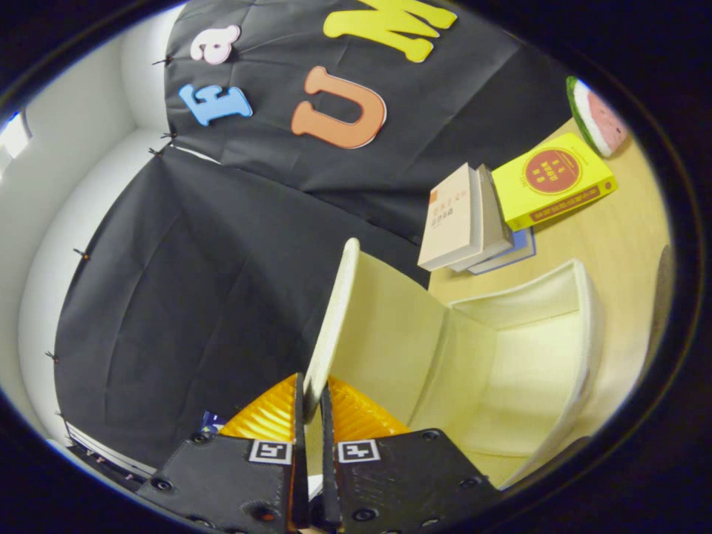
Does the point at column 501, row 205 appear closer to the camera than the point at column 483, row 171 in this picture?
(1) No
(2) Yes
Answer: 2
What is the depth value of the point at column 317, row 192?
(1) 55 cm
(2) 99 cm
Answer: 2
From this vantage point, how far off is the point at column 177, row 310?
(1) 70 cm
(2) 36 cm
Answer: 1
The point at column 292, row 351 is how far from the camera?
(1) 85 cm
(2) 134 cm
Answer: 1
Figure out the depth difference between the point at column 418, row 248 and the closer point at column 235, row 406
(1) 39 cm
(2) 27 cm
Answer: 1
